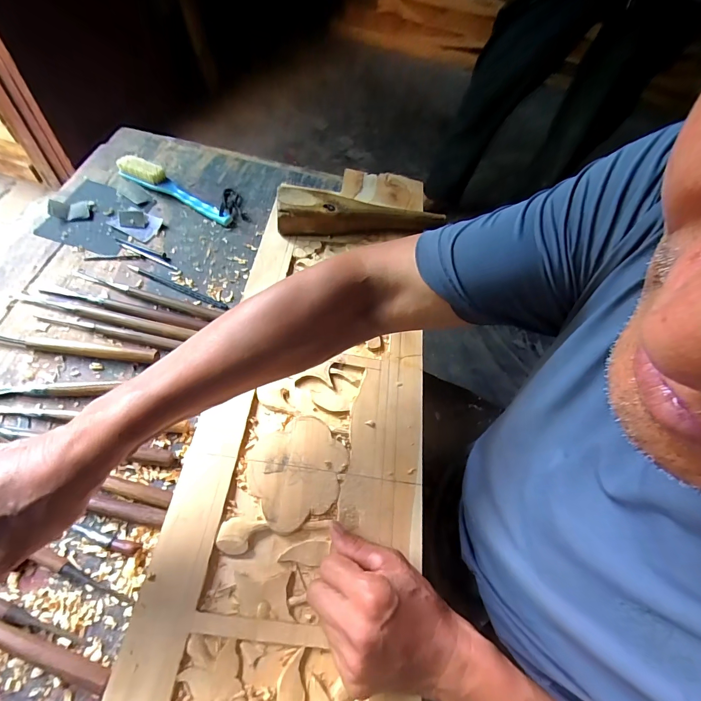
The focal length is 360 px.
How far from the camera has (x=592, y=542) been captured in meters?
0.23

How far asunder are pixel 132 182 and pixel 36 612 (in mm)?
614

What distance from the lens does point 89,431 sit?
0.25 m

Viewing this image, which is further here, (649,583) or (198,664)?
(198,664)

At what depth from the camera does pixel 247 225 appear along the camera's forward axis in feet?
2.12

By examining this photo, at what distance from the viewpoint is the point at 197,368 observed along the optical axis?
26.8cm

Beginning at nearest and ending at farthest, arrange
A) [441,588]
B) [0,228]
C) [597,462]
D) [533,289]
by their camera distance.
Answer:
1. [597,462]
2. [533,289]
3. [441,588]
4. [0,228]

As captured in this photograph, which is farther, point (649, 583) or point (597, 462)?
point (597, 462)

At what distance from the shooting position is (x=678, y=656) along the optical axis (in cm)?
17.9

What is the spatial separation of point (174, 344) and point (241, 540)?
0.27 m

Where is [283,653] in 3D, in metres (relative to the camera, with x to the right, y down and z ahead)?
(-0.058, 0.264, 0.313)

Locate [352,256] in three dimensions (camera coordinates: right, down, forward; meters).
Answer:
(0.002, -0.078, 0.302)

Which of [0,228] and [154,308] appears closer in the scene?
[154,308]

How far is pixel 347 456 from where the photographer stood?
40.4 cm

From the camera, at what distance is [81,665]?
32.2 centimetres

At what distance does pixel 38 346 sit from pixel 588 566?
0.61 metres

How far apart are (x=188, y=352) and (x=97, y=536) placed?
25.4 cm

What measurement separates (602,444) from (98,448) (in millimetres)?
338

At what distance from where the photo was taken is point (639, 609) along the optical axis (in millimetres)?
198

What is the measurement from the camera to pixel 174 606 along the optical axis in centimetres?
31.4

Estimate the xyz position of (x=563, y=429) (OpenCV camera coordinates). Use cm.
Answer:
(16.2, 6.0, 27.4)

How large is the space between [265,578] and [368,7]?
2823mm

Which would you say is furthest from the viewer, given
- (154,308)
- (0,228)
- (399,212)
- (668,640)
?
(0,228)
